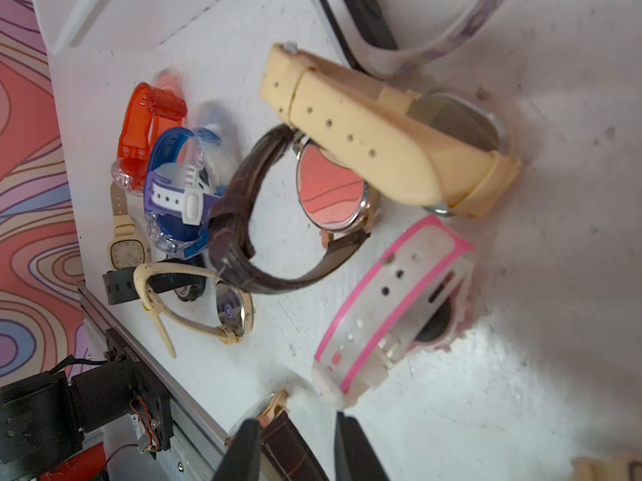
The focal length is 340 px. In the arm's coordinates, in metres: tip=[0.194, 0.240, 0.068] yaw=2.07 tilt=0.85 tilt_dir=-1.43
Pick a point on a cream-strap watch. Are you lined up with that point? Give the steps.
Cream-strap watch: pixel (384, 149)
Going straight down, the gripper lands at: (358, 398)
Error right in the image: about 0.010 m
Error up in the image: about 0.072 m
Image right, in the arm's axes = (cos(yaw), sin(yaw)) = (cos(2.07), sin(2.07)) = (-0.479, 0.878)
Image up, in the arm's axes = (-sin(yaw), cos(yaw)) = (-0.878, -0.479)
Move = error right * image right + error up * image up = 0.010 * (-0.479, 0.878) + 0.072 * (-0.878, -0.479) = (-0.068, -0.026) m
Goal = tip + move = (0.194, 0.240) + (-0.068, -0.026) = (0.126, 0.214) m
Length of the move = sqrt((-0.068)^2 + (-0.026)^2) = 0.073 m
Lined up (within 0.02 m)? 0.073 >= 0.02, so no
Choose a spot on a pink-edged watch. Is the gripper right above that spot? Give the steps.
Pink-edged watch: pixel (390, 308)
Going straight down, the gripper lands at: (358, 398)
Error right in the image: about 0.009 m
Error up in the image: about 0.031 m
Image right, in the arm's axes = (cos(yaw), sin(yaw)) = (cos(2.07), sin(2.07)) = (-0.479, 0.878)
Image up, in the arm's axes = (-sin(yaw), cos(yaw)) = (-0.878, -0.479)
Move = error right * image right + error up * image up = 0.009 * (-0.479, 0.878) + 0.031 * (-0.878, -0.479) = (-0.032, -0.007) m
Goal = tip + move = (0.194, 0.240) + (-0.032, -0.007) = (0.162, 0.233) m
Length of the move = sqrt((-0.032)^2 + (-0.007)^2) = 0.033 m
Lined up (within 0.02 m)? 0.033 >= 0.02, so no
